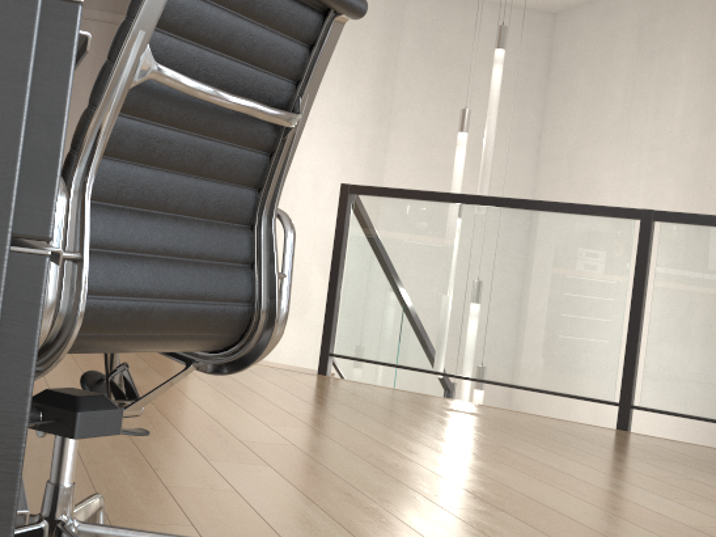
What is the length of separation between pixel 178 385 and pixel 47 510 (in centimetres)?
317

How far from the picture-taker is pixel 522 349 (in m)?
5.62

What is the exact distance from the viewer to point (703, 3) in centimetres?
725

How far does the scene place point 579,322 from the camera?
5506mm

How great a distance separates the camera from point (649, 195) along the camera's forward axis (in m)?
7.57

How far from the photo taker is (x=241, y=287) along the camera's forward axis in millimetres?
1750

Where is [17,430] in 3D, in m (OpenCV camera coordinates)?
(-0.17, 0.08, 0.56)

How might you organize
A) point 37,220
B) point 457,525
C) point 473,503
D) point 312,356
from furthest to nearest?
1. point 312,356
2. point 473,503
3. point 457,525
4. point 37,220

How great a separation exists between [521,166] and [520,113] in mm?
411

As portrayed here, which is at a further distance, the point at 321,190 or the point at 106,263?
the point at 321,190

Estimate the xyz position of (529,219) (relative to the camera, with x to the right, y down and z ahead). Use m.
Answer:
(0.81, -0.24, 5.64)

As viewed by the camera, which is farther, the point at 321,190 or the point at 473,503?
the point at 321,190

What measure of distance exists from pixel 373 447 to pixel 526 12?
19.2ft

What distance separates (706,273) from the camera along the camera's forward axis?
5.28 metres

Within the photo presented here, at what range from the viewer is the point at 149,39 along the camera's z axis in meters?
1.39

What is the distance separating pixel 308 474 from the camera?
3218mm

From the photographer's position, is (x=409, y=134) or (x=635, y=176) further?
(x=409, y=134)

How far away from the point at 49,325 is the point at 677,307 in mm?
4365

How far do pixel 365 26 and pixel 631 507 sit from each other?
5.32 m

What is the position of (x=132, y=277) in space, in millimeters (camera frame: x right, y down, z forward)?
(-295, 11, 1505)

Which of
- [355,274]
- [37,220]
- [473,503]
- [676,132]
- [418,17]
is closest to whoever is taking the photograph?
[37,220]

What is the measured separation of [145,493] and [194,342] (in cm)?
111

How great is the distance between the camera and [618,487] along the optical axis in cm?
375
